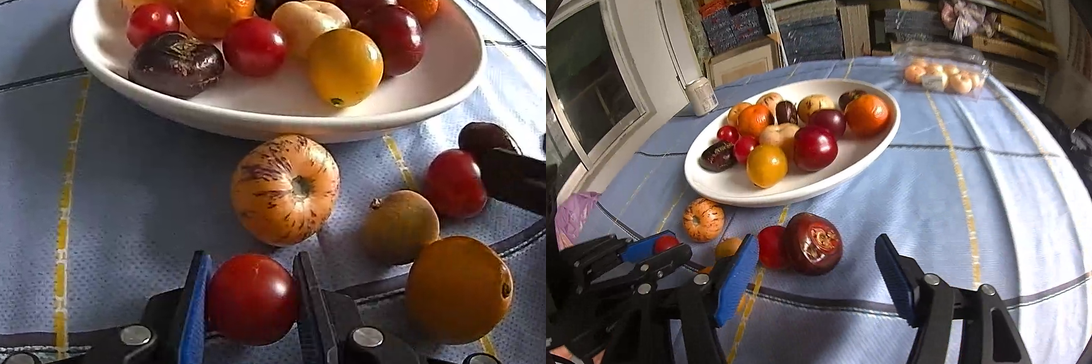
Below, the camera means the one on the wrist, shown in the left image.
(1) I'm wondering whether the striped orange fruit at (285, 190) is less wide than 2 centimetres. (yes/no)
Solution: no
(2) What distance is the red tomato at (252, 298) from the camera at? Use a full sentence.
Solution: Seen from the camera, the red tomato at (252, 298) lies at a depth of 10.1 centimetres.
